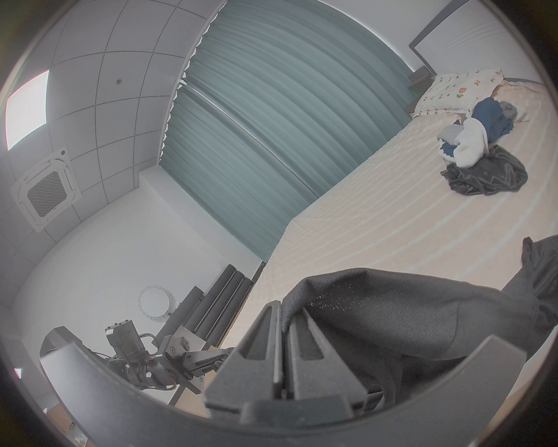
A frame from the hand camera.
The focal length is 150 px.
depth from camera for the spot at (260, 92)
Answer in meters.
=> It's about 1.30 m away.
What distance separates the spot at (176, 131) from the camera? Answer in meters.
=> That's 1.87 m.
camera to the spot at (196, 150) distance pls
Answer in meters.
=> Its depth is about 1.97 m.
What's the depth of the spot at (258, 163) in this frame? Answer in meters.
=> 1.80 m.
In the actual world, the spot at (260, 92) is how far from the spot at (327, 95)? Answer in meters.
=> 0.71 m or so.
